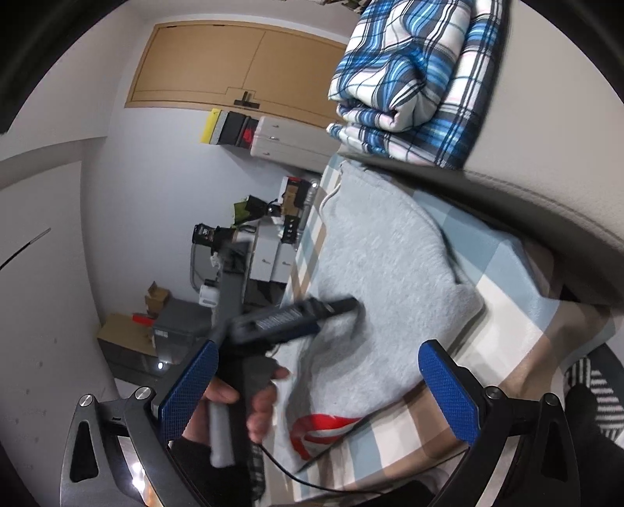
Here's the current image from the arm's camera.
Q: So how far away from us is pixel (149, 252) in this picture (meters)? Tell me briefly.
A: From the lens, pixel (149, 252) is about 1.823 m away.
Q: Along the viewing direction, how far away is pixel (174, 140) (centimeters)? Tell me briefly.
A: The distance between the lens and pixel (174, 140) is 142.6 cm.
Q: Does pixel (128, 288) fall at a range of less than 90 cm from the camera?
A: no
